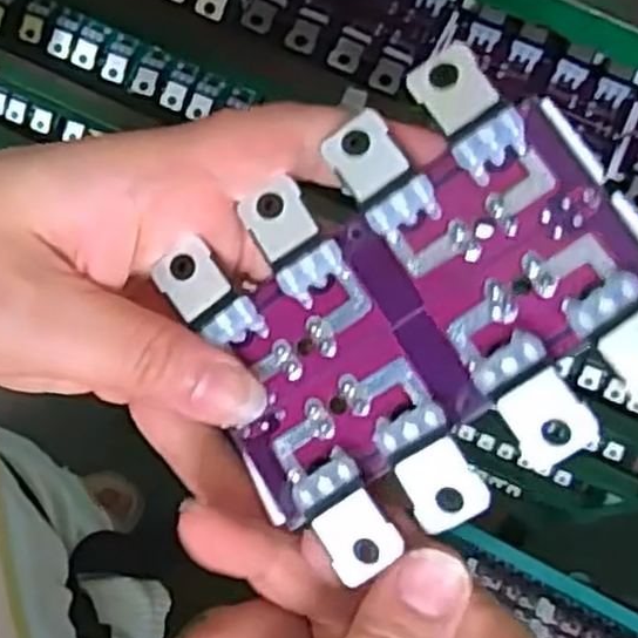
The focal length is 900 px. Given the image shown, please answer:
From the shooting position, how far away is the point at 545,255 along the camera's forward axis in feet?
0.683

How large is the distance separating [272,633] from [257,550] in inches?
0.94

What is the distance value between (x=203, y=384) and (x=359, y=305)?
4.2cm

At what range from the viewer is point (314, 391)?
8.58 inches

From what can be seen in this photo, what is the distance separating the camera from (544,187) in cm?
20.8

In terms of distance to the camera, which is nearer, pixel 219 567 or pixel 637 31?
pixel 219 567

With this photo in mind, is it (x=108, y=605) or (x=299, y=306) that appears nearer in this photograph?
(x=299, y=306)

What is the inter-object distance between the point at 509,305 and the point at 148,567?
0.985 ft

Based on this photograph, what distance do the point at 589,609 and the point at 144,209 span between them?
107.4 cm

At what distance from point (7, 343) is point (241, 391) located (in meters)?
0.056

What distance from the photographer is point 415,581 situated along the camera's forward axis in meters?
0.197

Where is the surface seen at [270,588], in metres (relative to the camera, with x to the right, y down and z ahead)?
(-0.012, 0.066, 0.217)

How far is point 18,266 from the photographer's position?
0.196 meters

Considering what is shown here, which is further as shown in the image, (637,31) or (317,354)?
(637,31)

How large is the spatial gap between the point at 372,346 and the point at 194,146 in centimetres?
6.3

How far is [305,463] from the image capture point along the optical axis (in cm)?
21.7

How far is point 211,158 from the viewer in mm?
203

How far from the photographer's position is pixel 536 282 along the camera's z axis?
208 millimetres

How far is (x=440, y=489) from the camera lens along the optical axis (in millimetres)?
201

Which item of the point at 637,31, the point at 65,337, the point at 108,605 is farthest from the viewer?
the point at 108,605

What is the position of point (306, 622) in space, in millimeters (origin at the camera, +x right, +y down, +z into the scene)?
(-3, 76, 225)

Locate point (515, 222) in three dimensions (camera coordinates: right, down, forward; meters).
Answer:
(0.045, -0.022, 0.209)

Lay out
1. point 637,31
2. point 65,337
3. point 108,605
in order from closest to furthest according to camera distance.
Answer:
point 65,337, point 637,31, point 108,605
